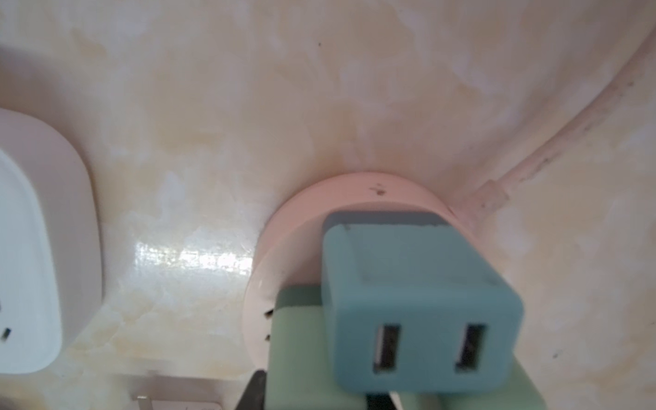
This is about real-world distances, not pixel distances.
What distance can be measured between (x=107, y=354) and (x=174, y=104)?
5.10 inches

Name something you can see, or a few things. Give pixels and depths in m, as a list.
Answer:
- teal plug [418, 279]: 0.069 m
- pink round socket [292, 241]: 0.107 m
- green plug [297, 346]: 0.086 m

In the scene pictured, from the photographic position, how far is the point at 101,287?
13.8cm

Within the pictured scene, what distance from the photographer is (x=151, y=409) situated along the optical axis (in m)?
0.160

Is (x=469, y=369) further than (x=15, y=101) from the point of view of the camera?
No

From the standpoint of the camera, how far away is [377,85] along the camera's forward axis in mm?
120

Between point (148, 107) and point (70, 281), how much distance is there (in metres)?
0.070

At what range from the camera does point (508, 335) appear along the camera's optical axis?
0.219ft

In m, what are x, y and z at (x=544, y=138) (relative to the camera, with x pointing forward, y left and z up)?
(0.131, -0.087, 0.025)

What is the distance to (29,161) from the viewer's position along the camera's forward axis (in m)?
0.097

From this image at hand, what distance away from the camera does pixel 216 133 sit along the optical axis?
0.122m

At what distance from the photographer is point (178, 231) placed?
0.445 feet

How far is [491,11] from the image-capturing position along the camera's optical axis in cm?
11.4

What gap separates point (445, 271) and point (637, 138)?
12.4 centimetres

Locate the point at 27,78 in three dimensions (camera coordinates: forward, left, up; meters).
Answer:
(0.111, 0.111, 0.044)

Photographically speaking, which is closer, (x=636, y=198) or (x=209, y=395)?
(x=636, y=198)

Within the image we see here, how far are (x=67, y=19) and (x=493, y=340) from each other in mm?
158

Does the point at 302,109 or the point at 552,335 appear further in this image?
the point at 552,335
